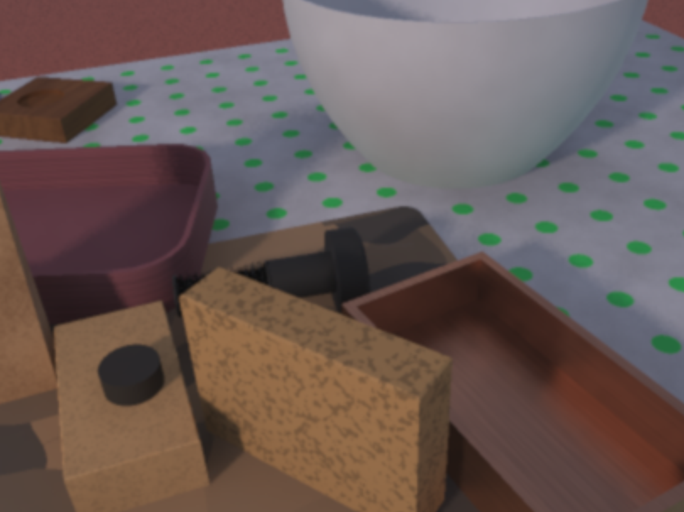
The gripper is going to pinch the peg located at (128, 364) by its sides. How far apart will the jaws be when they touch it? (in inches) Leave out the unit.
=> 0.9
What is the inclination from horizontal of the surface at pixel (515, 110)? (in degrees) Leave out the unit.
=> 71
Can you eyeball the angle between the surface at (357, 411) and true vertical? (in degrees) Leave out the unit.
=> 0
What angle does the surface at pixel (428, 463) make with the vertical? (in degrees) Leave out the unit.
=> 0
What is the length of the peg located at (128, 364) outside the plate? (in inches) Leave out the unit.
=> 0.4
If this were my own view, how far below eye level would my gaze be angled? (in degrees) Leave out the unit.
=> 34
